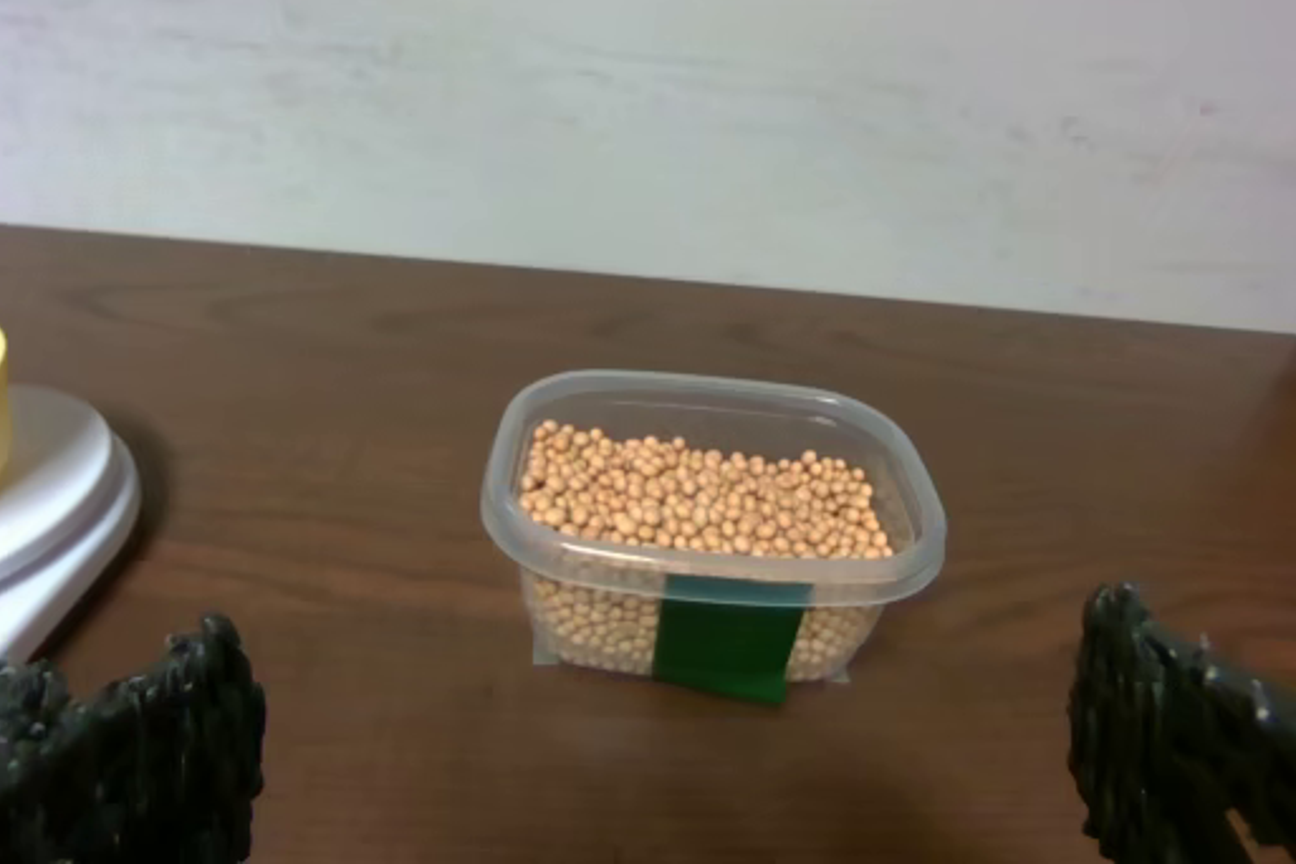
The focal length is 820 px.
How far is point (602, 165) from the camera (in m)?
0.577
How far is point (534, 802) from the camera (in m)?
0.256
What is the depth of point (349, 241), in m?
0.599
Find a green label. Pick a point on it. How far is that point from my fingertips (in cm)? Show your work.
Where the fingertips would meet: pixel (644, 705), depth ≈ 9.5 cm
Green label: pixel (723, 645), depth ≈ 27.9 cm
Ahead = object depth − fingertip depth = 27.9 − 9.5 = 18.4 cm
Right of the fingertips ≈ 2.7 cm
Down from the fingertips ≈ 4.7 cm
Distance = √(ahead² + right² + down²) = √(18.4² + 2.7² + 4.7²) = 19.2 cm
